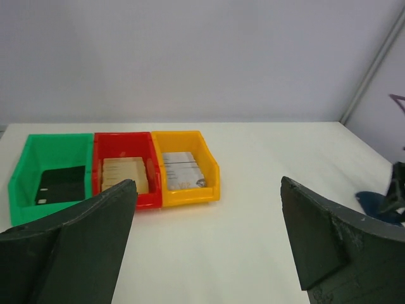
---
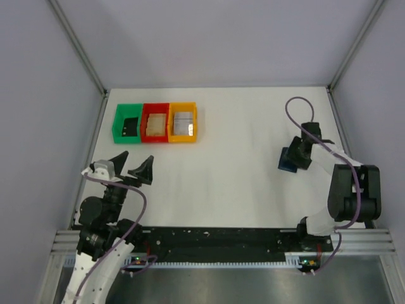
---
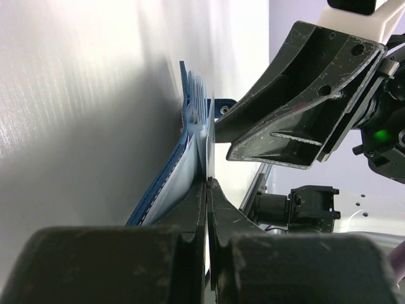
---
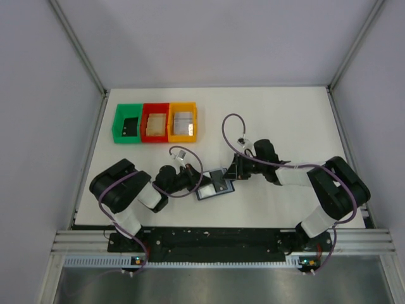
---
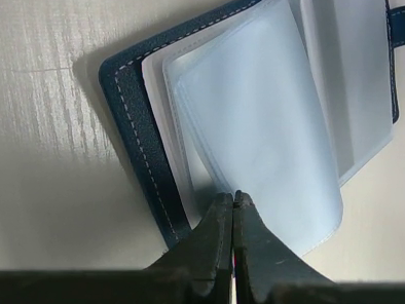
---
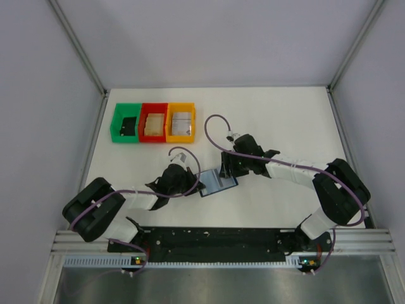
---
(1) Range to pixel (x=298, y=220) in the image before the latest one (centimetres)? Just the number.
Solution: 16.8
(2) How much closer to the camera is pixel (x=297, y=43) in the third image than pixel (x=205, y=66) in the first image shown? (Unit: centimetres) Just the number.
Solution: 50.6
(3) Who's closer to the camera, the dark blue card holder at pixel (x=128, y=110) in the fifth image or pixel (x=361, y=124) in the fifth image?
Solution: dark blue card holder at pixel (x=128, y=110) in the fifth image
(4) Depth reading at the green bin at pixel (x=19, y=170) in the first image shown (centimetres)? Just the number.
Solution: 42.0
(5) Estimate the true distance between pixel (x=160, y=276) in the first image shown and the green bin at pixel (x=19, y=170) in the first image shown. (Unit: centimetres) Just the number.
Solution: 30.1
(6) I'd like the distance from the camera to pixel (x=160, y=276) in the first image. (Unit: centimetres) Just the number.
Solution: 39.1
